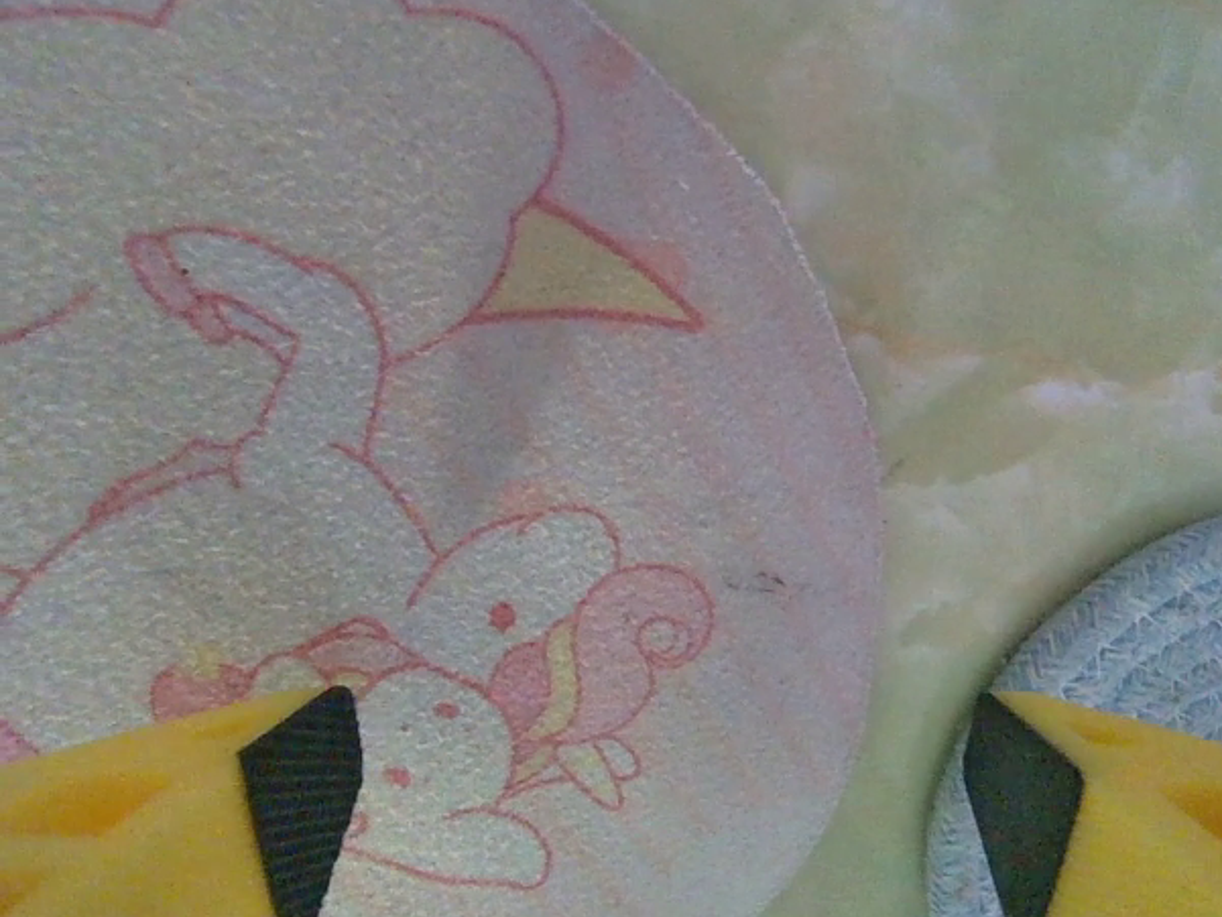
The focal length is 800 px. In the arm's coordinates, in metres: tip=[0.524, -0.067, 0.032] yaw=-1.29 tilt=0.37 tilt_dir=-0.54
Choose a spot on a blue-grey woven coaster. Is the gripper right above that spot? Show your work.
Blue-grey woven coaster: at (1182, 639)
Spot straight below the gripper: (635, 630)
Offset right in the picture ≈ 0.090 m
Offset up in the picture ≈ -0.011 m
Picture right, in the arm's axes = (cos(yaw), sin(yaw)) = (cos(-1.29), sin(-1.29)) = (0.277, -0.961)
Picture up, in the arm's axes = (-sin(yaw), cos(yaw)) = (0.961, 0.277)
Move = offset right · picture right + offset up · picture up = 0.090 · (0.277, -0.961) + (-0.011) · (0.961, 0.277) = (0.014, -0.090) m
Goal = tip + move = (0.524, -0.067) + (0.014, -0.090) = (0.538, -0.157) m
Length of the move = √(0.014² + (-0.090)²) = 0.091 m
Lined up (within 0.02 m)? 0.091 ≥ 0.02, so no
